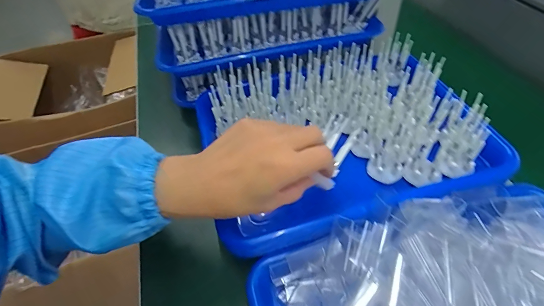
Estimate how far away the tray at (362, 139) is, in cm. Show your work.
Edges: (217, 233), (509, 142)
Physical size ≈ 37.5 cm
Size in the image = √((509 − 217)² + (233 − 142)²) = 306 px
Focal length ≈ 320 px
Distance from the camera = focal length × physical size ÷ size in the image = 320 × 37.5 ÷ 306 = 39.2 cm
